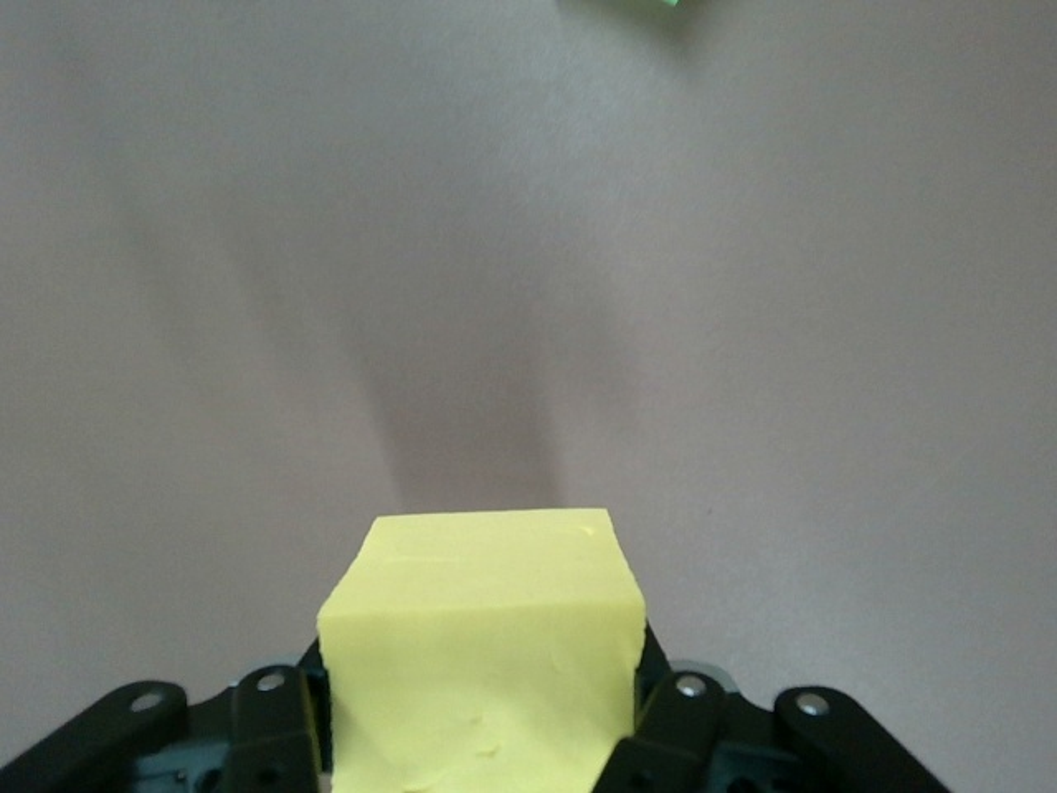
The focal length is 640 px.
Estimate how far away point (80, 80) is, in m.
0.279
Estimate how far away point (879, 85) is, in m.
0.239
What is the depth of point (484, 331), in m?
0.263
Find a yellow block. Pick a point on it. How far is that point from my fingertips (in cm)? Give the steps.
Where the fingertips would meet: pixel (493, 645), depth ≈ 16.4 cm
Yellow block: pixel (483, 635), depth ≈ 12.2 cm
Ahead = object depth - fingertip depth = 12.2 - 16.4 = -4.2 cm
Right of the fingertips ≈ 0.1 cm
Down from the fingertips ≈ -1.8 cm
Total distance = √(ahead² + right² + down²) = √((-4.2)² + 0.1² + (-1.8)²) = 4.6 cm
